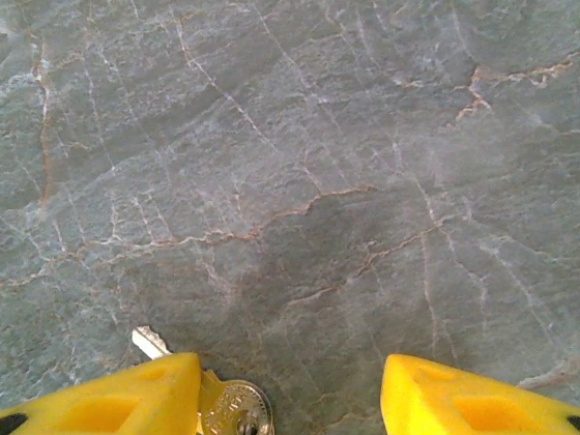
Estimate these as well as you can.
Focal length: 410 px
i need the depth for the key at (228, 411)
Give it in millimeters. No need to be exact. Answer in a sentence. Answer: That's 94 mm.
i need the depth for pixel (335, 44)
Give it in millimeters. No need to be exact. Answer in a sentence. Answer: That's 98 mm.
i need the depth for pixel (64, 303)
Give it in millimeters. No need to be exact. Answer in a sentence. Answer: That's 100 mm.
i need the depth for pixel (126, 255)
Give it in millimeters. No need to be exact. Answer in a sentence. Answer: That's 100 mm.
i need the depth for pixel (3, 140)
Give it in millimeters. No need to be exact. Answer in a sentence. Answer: That's 104 mm.
